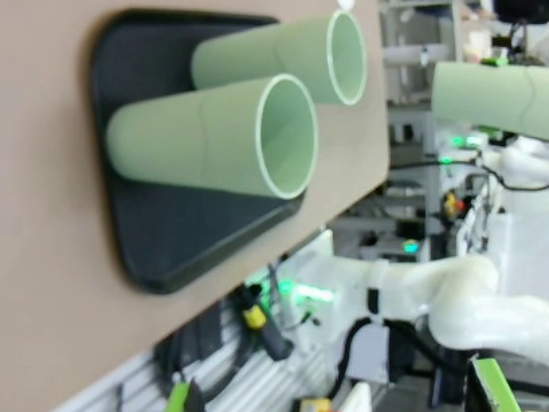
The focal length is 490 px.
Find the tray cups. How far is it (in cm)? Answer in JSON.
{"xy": [215, 133], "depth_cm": 31.9}
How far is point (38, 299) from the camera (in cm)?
33.0
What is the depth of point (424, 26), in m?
3.950
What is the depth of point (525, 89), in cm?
50.9
